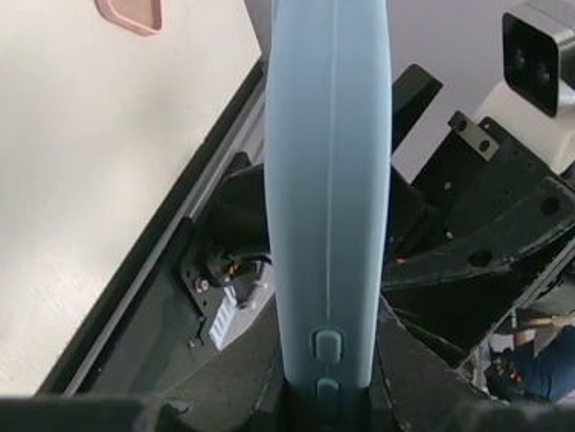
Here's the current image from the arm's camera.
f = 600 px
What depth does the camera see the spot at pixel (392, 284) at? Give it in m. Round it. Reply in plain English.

Roughly 0.23 m.

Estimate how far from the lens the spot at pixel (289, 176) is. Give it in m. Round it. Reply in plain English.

Roughly 0.07 m.

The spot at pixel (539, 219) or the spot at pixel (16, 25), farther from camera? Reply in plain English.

The spot at pixel (16, 25).

